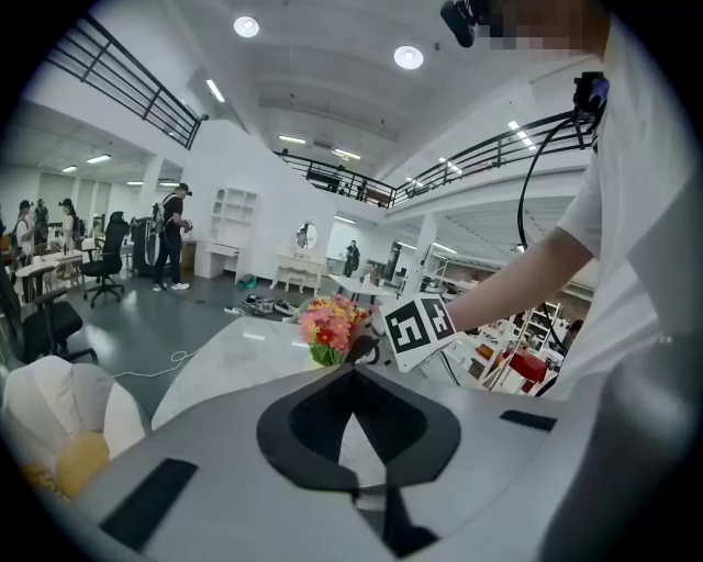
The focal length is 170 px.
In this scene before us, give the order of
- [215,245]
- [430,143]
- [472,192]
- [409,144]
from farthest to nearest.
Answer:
[409,144] → [430,143] → [215,245] → [472,192]

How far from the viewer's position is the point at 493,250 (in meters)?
4.204

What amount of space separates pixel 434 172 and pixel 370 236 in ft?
10.436

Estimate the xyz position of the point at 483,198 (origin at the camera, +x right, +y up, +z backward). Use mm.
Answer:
(1920, 1245, -1900)

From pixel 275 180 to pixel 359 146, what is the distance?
5398 mm

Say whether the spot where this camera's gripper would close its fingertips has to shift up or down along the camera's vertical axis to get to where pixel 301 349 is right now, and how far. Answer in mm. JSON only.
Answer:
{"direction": "down", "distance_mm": 220}

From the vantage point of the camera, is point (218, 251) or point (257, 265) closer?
point (218, 251)

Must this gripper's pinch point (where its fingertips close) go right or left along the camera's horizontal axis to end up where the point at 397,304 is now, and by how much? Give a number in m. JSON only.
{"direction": "right", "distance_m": 0.048}

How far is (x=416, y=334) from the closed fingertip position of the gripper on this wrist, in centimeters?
9.4

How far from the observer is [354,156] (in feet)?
22.719

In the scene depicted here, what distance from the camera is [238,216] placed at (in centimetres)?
304.8

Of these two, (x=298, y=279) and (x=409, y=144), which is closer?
(x=298, y=279)

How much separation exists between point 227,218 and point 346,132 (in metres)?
5.976

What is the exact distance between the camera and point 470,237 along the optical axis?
4096 millimetres

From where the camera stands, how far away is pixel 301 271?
3523mm

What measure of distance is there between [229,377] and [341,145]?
29.665ft

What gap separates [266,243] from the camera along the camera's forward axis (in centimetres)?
337.4

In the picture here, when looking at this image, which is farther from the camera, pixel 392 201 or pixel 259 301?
pixel 392 201

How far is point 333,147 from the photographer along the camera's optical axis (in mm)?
6668

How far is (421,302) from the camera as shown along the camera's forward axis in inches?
7.19

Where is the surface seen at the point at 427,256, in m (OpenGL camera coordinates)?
(1.524, 0.541, -3.170)

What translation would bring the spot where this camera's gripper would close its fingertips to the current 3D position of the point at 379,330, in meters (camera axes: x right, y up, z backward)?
(0.031, -0.016, -0.122)

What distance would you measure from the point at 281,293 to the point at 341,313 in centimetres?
329.3

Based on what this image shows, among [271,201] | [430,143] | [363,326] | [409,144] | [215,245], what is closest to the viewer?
[363,326]

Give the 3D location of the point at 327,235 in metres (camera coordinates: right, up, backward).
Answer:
(-0.570, 1.104, -3.741)

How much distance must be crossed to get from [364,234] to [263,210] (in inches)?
153.68

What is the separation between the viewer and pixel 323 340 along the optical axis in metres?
0.252
